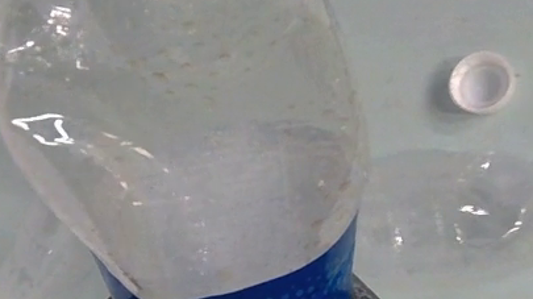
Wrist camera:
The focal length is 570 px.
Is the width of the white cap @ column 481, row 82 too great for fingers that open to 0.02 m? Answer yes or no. Yes.
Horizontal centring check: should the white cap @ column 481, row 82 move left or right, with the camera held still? Left.
